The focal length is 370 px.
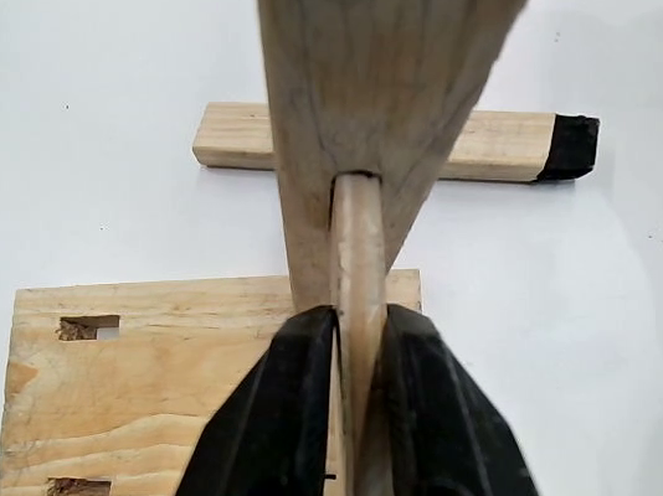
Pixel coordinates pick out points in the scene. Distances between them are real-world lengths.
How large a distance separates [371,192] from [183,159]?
0.638ft

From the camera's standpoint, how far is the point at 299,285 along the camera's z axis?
146 mm

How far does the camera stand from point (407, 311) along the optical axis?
0.084m

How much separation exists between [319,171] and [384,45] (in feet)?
0.111

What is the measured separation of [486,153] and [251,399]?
19.2 centimetres

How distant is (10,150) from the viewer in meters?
0.267

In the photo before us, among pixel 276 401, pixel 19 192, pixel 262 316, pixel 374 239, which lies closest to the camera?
pixel 276 401

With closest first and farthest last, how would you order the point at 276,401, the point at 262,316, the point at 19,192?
the point at 276,401 → the point at 262,316 → the point at 19,192

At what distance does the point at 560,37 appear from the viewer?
0.242 meters

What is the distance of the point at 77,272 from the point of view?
0.239m

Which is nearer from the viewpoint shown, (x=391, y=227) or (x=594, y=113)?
(x=391, y=227)

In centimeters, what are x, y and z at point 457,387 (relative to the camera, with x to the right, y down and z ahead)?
(2.2, 2.4, 6.2)

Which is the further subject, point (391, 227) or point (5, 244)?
point (5, 244)

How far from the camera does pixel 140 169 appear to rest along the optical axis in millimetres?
252

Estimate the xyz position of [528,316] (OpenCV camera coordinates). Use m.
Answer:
(0.109, 0.038, 0.201)

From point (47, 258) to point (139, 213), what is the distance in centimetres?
6.3

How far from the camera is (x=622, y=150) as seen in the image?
22.0 centimetres

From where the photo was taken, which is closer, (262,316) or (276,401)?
(276,401)

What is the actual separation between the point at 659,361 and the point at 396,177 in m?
0.201

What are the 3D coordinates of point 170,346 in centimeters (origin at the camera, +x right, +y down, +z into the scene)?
(-7.8, 4.8, 18.3)

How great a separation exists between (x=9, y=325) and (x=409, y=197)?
26.1cm

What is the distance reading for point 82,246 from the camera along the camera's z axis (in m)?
0.243

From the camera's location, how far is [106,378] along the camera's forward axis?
7.14 inches
